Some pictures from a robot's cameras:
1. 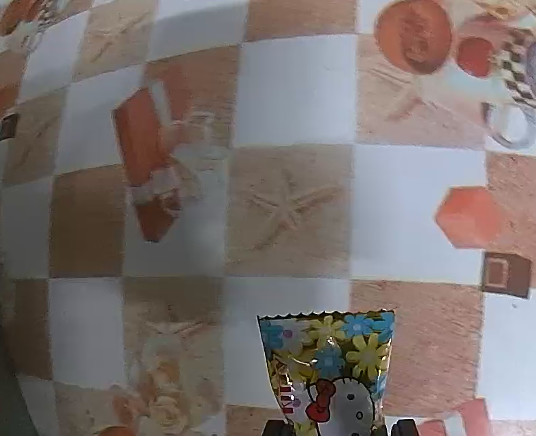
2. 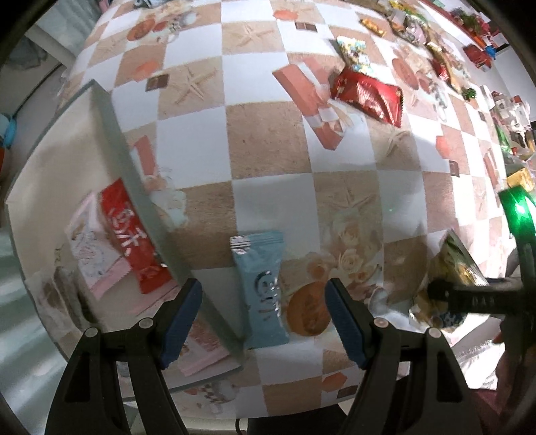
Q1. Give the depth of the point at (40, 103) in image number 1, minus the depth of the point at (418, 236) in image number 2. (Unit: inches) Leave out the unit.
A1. 4.2

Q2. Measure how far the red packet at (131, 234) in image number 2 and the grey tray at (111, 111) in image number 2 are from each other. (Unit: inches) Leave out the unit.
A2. 5.1

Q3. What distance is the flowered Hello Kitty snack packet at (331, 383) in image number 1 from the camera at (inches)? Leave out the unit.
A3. 4.0

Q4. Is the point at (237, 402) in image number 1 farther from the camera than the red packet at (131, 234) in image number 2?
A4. Yep.

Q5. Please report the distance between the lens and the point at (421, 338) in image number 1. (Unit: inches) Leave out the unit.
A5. 7.1

